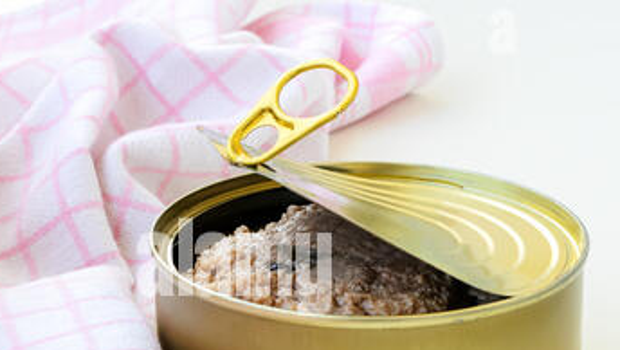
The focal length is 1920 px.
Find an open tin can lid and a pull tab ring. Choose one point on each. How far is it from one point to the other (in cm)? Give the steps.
Open tin can lid: pixel (417, 204), depth ≈ 38.0 cm
Pull tab ring: pixel (285, 121), depth ≈ 37.3 cm
Offset in the image plane ≈ 3.1 cm
Depth offset = 38.0 − 37.3 = 0.7 cm
Distance = √(offset in the image plane² + depth offset²) = √(3.1² + 0.7²) = 3.2 cm
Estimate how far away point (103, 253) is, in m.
0.434
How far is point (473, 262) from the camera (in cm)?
35.6
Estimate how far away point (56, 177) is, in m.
0.444
